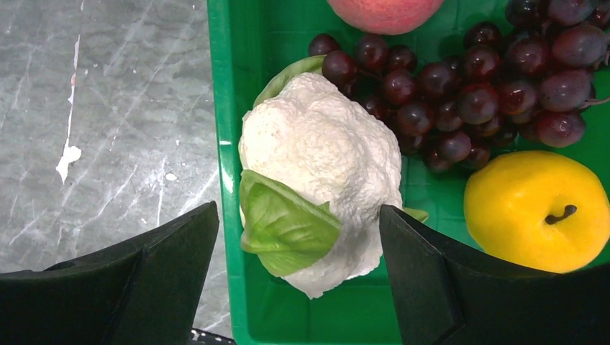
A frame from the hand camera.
The distance from the fingertips to the green tray at (x=263, y=30) is 13.0 centimetres.
To grasp the white-and-green vegetable at (x=321, y=152), the jaws have to slide right.
The approach-axis offset between the TCP and the white-and-green vegetable at (x=321, y=152) is 0.9 centimetres.
